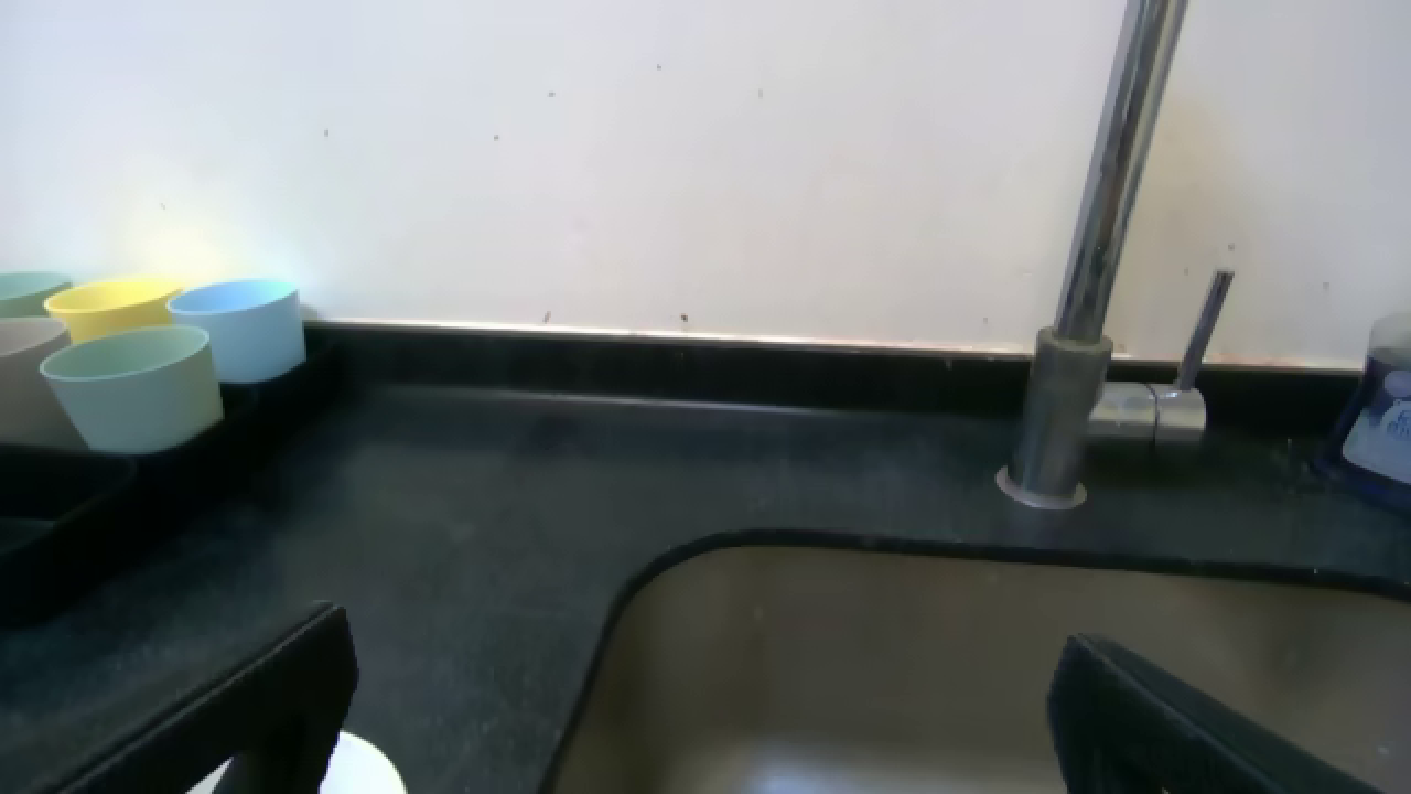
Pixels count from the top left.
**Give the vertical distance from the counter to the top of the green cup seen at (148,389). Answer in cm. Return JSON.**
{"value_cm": 8.5}

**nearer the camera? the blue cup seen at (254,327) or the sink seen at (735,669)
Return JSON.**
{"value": "sink"}

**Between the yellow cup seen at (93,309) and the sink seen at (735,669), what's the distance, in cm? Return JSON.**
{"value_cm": 46.5}

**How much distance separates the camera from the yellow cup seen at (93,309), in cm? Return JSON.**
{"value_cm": 46.2}

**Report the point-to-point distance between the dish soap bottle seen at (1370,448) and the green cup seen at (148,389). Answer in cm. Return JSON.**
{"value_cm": 67.2}

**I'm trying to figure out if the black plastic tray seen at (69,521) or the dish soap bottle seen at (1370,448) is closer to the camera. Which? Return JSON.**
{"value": "black plastic tray"}

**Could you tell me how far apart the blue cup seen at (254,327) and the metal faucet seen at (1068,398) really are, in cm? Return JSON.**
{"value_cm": 49.1}

